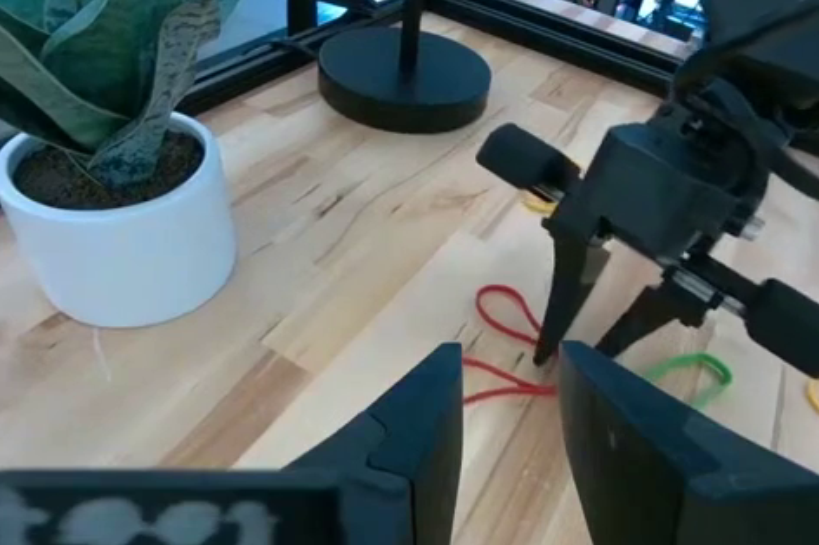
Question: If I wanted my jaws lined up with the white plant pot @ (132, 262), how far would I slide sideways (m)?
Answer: 0.166 left

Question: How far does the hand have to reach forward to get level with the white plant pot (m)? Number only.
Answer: 0.149

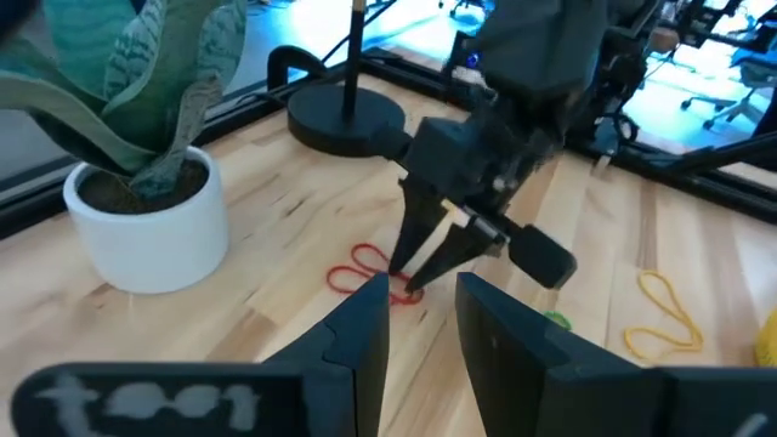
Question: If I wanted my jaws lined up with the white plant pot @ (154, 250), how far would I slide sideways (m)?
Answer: 0.171 left

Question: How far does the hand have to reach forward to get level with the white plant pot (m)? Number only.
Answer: 0.146

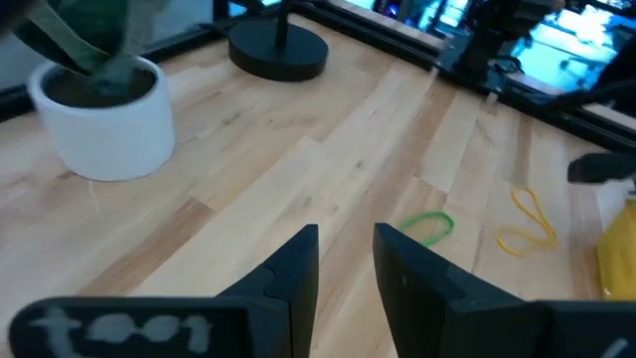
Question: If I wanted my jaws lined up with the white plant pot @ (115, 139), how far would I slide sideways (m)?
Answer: 0.176 left

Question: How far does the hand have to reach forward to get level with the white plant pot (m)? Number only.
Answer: 0.157

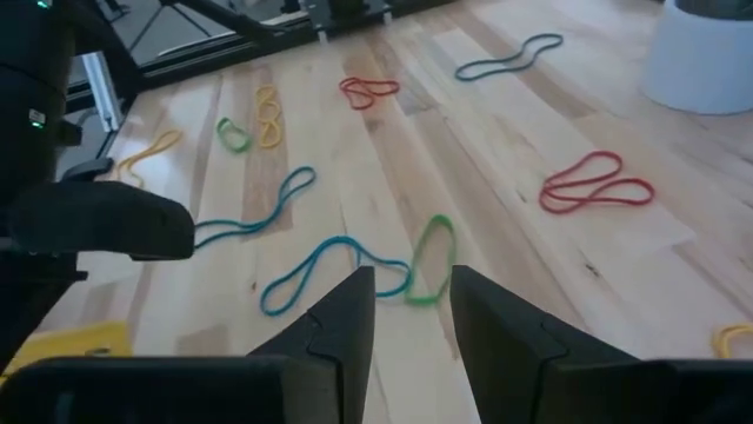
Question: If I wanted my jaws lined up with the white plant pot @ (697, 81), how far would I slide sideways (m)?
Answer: 0.251 right

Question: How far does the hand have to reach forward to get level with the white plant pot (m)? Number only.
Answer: 0.235

